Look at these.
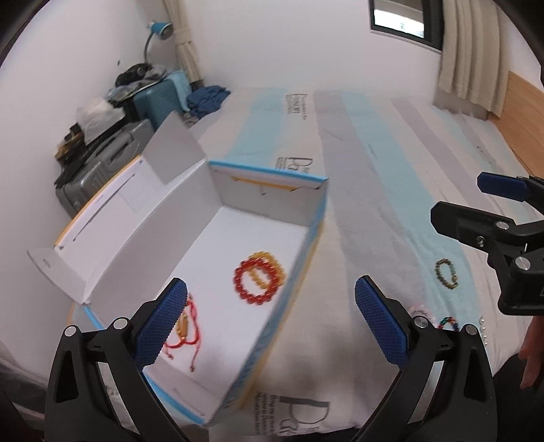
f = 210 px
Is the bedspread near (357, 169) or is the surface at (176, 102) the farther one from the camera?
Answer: The surface at (176, 102)
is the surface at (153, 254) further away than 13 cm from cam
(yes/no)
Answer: Yes
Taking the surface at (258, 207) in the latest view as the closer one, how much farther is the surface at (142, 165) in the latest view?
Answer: 6.5 cm
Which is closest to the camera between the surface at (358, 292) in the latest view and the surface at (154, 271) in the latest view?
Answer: The surface at (358, 292) in the latest view
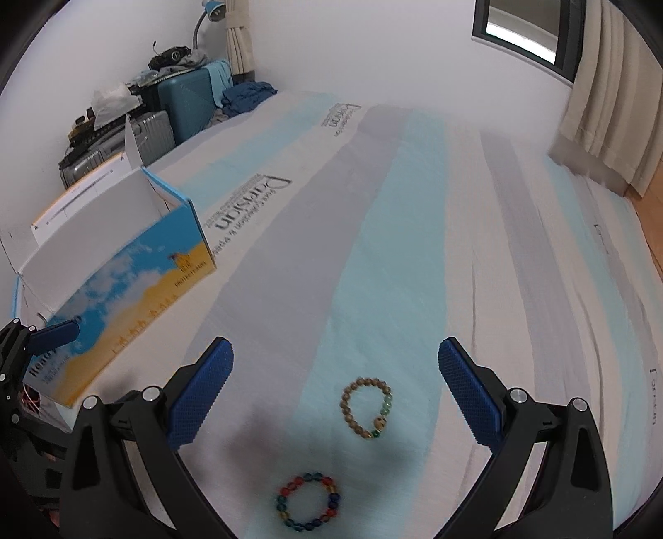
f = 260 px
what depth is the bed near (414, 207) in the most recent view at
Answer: 48.2 cm
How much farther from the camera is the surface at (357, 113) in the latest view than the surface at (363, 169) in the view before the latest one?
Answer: 28.4 cm
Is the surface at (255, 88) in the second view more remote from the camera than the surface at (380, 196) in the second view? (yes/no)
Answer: Yes
